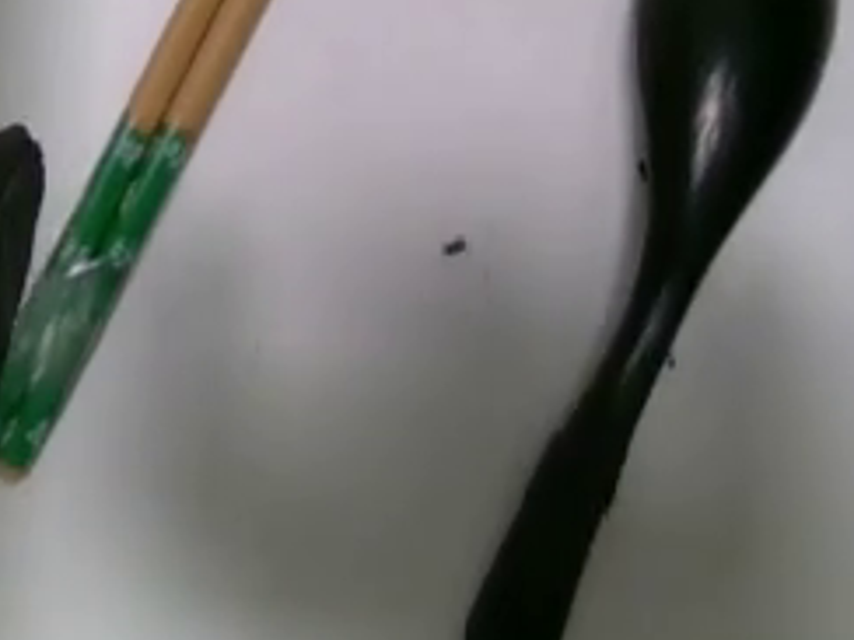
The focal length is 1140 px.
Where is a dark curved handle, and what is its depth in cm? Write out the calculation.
Position in the image: (516, 631)
Opposite edges: (502, 543), (581, 570)
Apparent span = sqrt((581 - 502)**2 + (570 - 543)**2) = 83 px
Physical span ~ 1.6 cm
Depth = focal length * physical span / apparent span = 1140 * 1.6 / 83 = 22.0 cm
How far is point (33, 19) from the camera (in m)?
0.217
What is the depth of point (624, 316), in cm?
21.4
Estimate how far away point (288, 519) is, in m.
0.221
